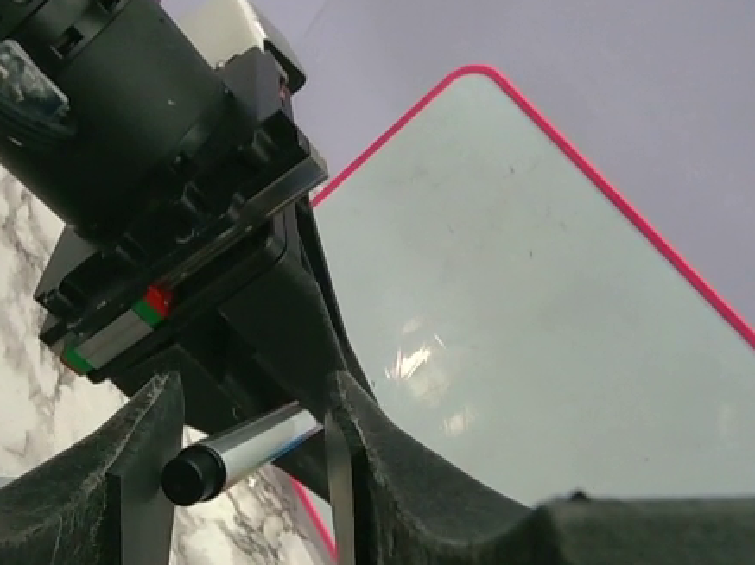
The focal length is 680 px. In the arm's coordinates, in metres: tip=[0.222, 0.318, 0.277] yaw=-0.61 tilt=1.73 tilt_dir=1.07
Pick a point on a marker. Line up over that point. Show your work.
Marker: pixel (215, 463)
Spot straight below the gripper: (238, 406)
Gap right in the image ≈ -0.009 m
Gap up in the image ≈ -0.026 m
Image right, in the arm's axes = (cos(yaw), sin(yaw)) = (cos(-0.61), sin(-0.61)) = (0.820, -0.573)
Image up, in the arm's axes = (-sin(yaw), cos(yaw)) = (0.573, 0.820)
Move = gap right · image right + gap up · image up = -0.009 · (0.820, -0.573) + (-0.026) · (0.573, 0.820) = (-0.022, -0.016) m
Goal = tip + move = (0.222, 0.318) + (-0.022, -0.016) = (0.200, 0.302) m
Length of the move = √((-0.022)² + (-0.016)²) = 0.027 m
Lined up already (within 0.02 m)? 0.027 ≥ 0.02, so no
